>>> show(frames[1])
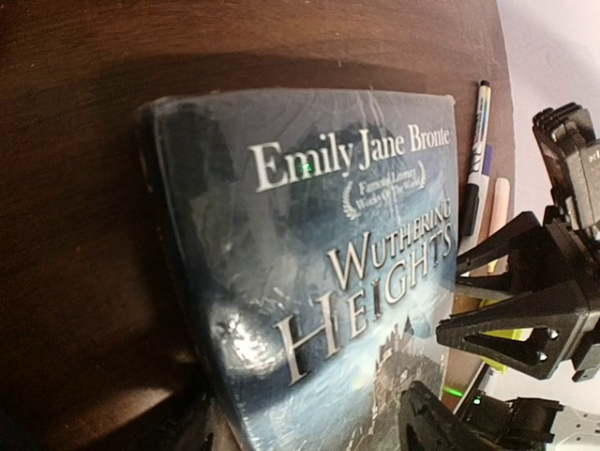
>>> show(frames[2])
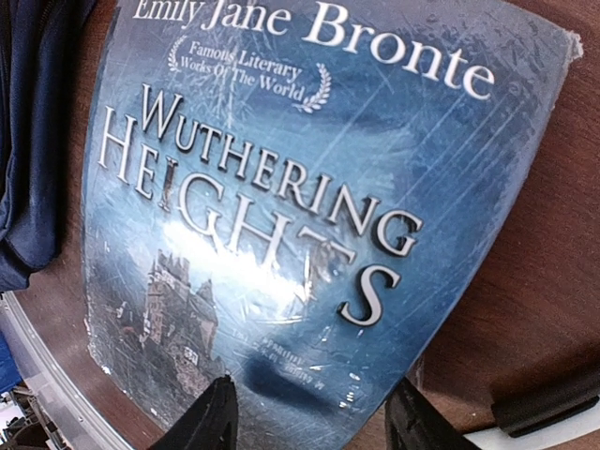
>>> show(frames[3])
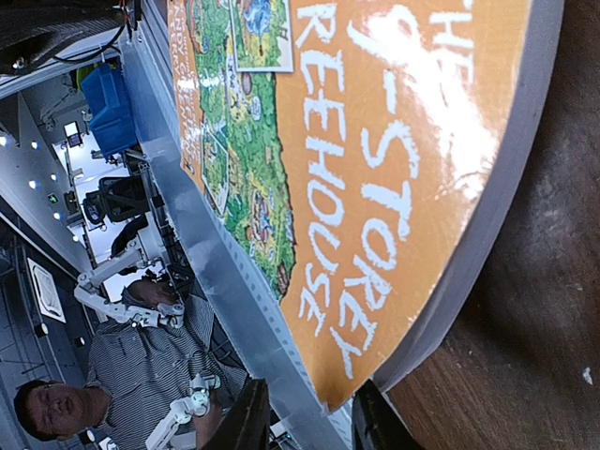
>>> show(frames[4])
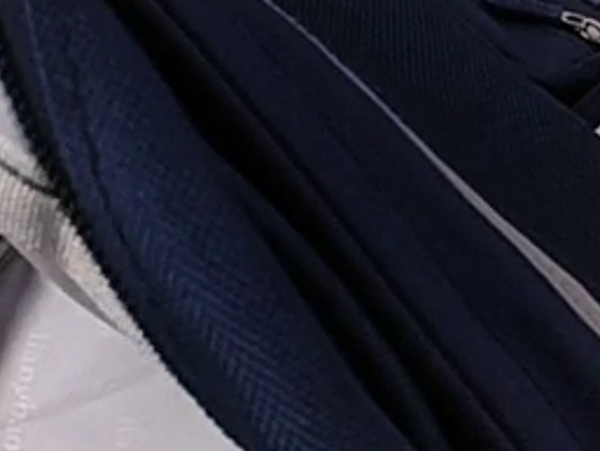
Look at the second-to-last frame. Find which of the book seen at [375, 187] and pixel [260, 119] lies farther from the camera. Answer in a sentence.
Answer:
Of the book seen at [375, 187] and pixel [260, 119], the one sitting further away is pixel [260, 119].
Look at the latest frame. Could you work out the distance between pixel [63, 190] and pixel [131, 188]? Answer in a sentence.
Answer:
distance from pixel [63, 190] to pixel [131, 188] is roughly 0.7 centimeters
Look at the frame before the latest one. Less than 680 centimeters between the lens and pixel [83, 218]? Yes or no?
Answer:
yes
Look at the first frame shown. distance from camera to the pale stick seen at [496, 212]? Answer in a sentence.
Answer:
The distance between the lens and the pale stick seen at [496, 212] is 28.3 centimeters.
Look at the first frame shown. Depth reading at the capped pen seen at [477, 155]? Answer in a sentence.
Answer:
The distance between the lens and the capped pen seen at [477, 155] is 21.5 centimeters.
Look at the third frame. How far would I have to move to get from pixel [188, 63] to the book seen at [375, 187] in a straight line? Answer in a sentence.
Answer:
In the real scene, pixel [188, 63] and the book seen at [375, 187] are separated by 13.8 centimeters, point to point.
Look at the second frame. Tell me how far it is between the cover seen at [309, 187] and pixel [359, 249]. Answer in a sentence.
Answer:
Between the cover seen at [309, 187] and pixel [359, 249], the distance is 1.8 centimeters.
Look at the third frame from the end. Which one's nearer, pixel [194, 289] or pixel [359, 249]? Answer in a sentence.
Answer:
Looking at pixel [194, 289] and pixel [359, 249], the camera sits closer to pixel [359, 249].
